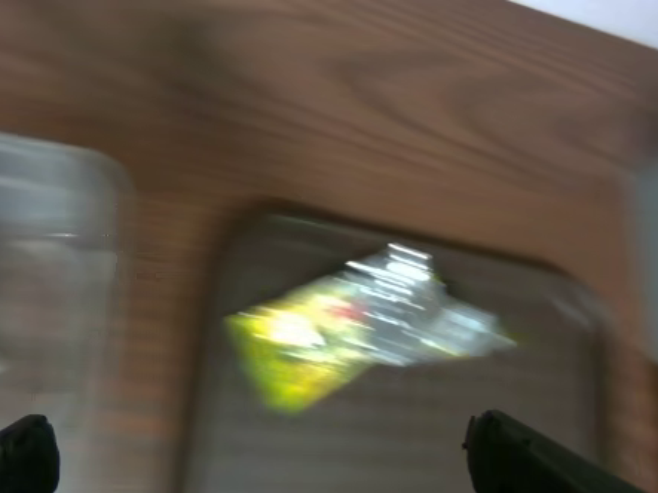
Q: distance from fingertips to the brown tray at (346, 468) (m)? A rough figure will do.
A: 0.21 meters
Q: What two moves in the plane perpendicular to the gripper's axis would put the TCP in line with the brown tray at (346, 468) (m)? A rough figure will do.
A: right 0.05 meters; down 0.16 meters
